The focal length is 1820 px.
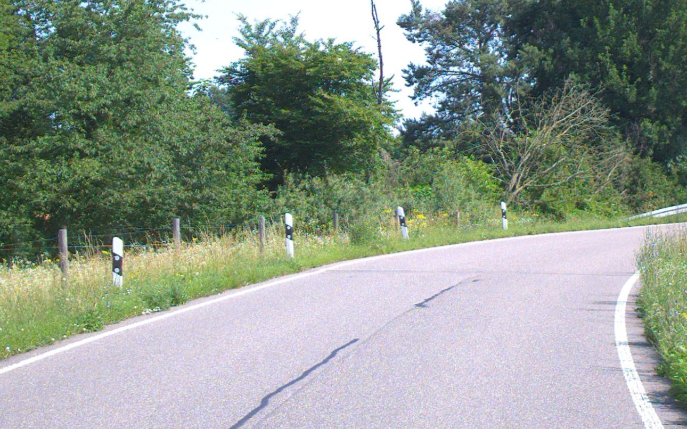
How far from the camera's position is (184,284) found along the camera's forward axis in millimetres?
24453

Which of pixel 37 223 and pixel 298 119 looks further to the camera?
pixel 298 119

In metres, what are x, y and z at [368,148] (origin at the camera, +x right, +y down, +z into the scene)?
(0.85, -2.21, 61.06)

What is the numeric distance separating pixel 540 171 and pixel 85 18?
20617mm

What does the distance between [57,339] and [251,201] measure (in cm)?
3651

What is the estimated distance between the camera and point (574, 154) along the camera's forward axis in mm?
69253

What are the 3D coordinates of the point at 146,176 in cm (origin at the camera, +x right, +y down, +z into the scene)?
(-575, -109, 5341)

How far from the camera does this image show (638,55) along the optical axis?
249ft

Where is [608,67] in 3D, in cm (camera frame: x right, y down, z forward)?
(1108, -608, 7598)

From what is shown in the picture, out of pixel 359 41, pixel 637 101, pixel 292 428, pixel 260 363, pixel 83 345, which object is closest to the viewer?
pixel 292 428

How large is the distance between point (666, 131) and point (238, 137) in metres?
26.8

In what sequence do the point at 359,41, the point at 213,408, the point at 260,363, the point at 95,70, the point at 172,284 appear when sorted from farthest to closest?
the point at 359,41 > the point at 95,70 > the point at 172,284 > the point at 260,363 > the point at 213,408

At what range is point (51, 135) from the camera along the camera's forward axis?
186ft

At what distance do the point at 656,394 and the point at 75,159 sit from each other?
39058 mm

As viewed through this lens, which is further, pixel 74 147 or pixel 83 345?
pixel 74 147

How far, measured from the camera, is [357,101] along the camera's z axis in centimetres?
5799

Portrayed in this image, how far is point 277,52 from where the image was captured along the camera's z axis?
203ft

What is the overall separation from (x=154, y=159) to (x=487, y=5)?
3190 centimetres

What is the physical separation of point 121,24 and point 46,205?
5.81 m

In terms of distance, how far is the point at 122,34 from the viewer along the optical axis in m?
52.2

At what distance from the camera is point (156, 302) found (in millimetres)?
22573

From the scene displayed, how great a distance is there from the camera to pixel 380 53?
2375 inches

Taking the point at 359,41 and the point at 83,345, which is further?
the point at 359,41
